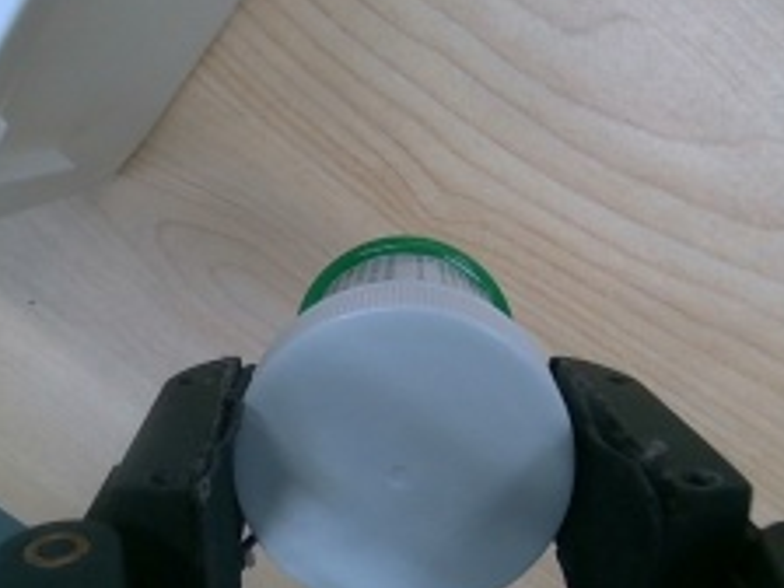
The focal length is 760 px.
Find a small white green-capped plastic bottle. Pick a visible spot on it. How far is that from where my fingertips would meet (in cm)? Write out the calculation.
Where the fingertips would meet: at (394, 421), depth: about 11.2 cm
Small white green-capped plastic bottle: at (404, 435), depth: about 7.7 cm
Ahead = object depth - fingertip depth = 7.7 - 11.2 = -3.5 cm
Right of the fingertips: about -0.2 cm
Down from the fingertips: about -0.1 cm
Distance = sqrt(ahead^2 + right^2 + down^2) = sqrt((-3.5)^2 + (-0.2)^2 + (-0.1)^2) = 3.5 cm
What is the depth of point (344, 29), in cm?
21.5
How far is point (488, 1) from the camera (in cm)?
20.8
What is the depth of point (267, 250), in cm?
24.0
